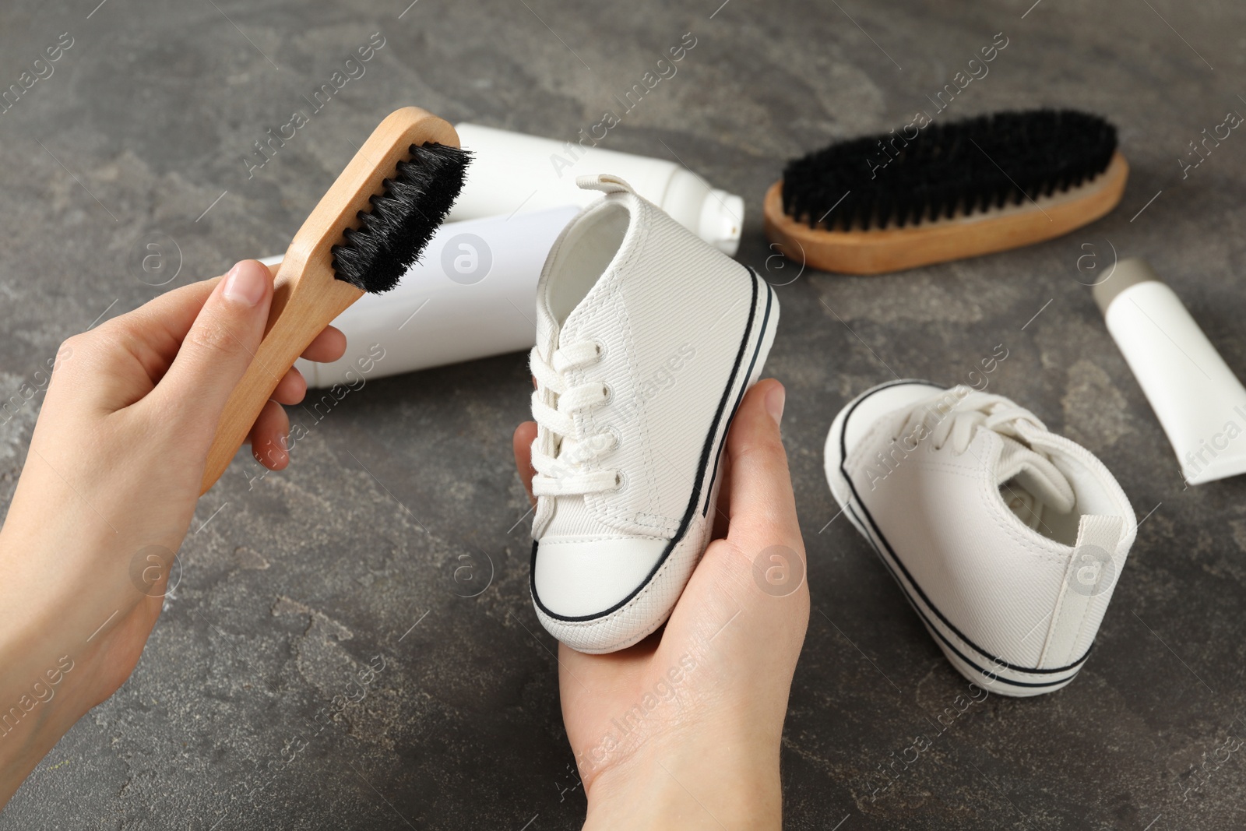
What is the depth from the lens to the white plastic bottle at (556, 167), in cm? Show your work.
Edges: (466, 173), (743, 206)
True size across the view ≈ 8.9 cm
Size in the image = √((743 − 466)² + (206 − 173)²) = 279 px
Focal length ≈ 1690 px
Distance = focal length × true size / size in the image = 1690 × 8.9 / 279 = 53.9 cm
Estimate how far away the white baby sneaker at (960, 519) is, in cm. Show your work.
Edges: (873, 387), (1077, 674)
True size across the view ≈ 9.6 cm
Size in the image = √((1077 − 873)² + (674 − 387)²) = 352 px
Distance = focal length × true size / size in the image = 1690 × 9.6 / 352 = 46.1 cm
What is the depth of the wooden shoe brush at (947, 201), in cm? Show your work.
Edges: (765, 227), (1126, 160)
True size across the view ≈ 12.0 cm
Size in the image = √((1126 − 765)² + (227 − 160)²) = 367 px
Distance = focal length × true size / size in the image = 1690 × 12.0 / 367 = 55.3 cm
